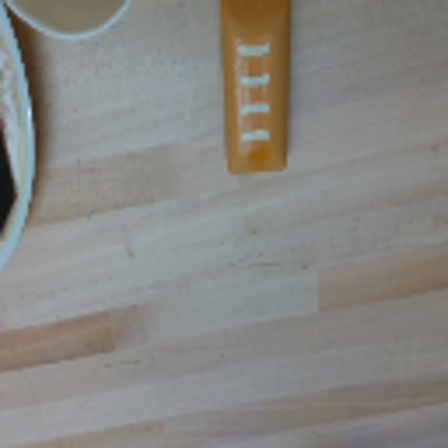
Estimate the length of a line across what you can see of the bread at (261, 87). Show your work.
True span ≈ 4.5 cm
Opposite edges: (225, 87), (288, 87)
Span in the image = 288 − 225 = 63 px
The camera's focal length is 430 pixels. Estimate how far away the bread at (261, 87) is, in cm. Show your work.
Distance from the camera = focal length × true span / span in the image = 430 × 4.5 / 63 = 30.7 cm
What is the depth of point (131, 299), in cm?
39.6
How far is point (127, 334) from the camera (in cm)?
41.0
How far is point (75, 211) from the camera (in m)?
0.364
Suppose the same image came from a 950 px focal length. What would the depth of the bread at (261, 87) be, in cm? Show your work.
Distance from the camera = focal length × true span / span in the image = 950 × 4.5 / 63 = 67.9 cm
